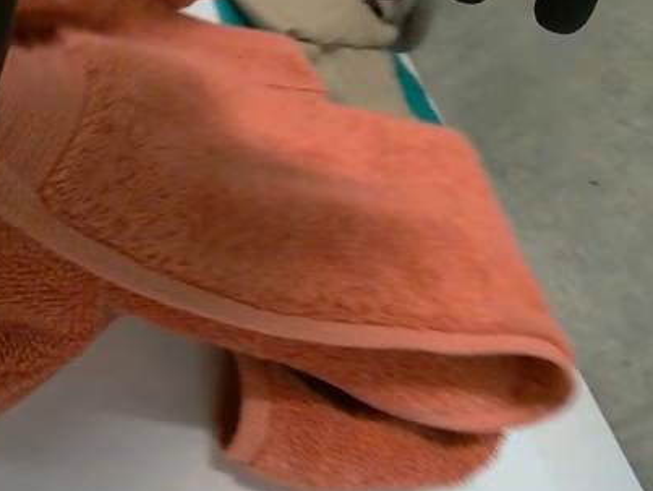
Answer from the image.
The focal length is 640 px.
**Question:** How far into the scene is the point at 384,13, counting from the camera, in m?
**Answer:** approximately 0.545 m

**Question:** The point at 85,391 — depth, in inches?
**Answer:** approximately 7.6 in

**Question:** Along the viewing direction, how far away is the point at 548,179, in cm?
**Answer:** approximately 66.4 cm

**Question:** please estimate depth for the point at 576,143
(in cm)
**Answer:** approximately 65.6 cm

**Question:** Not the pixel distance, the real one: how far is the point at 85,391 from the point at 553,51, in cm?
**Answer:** approximately 65.5 cm

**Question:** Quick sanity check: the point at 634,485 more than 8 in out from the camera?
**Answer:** yes

